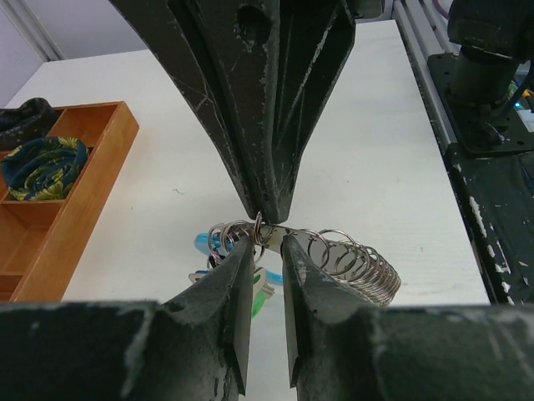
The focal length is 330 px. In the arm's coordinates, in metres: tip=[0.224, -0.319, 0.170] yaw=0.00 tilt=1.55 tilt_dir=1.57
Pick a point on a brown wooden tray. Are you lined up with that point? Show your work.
Brown wooden tray: pixel (34, 276)
Going straight down, the gripper lands at: (266, 241)
Offset right in the image ≈ -0.241 m
Offset up in the image ≈ 0.054 m, after correcting for the viewing angle (in raw pixels, the point is below the landing spot)
Image right, in the arm's axes = (cos(yaw), sin(yaw)) = (cos(0.00), sin(0.00)) = (1.000, 0.000)
Image up, in the arm's axes = (-sin(yaw), cos(yaw)) = (0.000, 1.000)
Move = offset right × image right + offset up × image up = -0.241 × (1.000, 0.000) + 0.054 × (0.000, 1.000) = (-0.241, 0.054) m
Target = tip + move = (0.224, -0.319) + (-0.241, 0.054) = (-0.017, -0.265) m
Length of the move = √((-0.241)² + 0.054²) = 0.247 m
Lined up (within 0.02 m)? 0.247 ≥ 0.02, so no
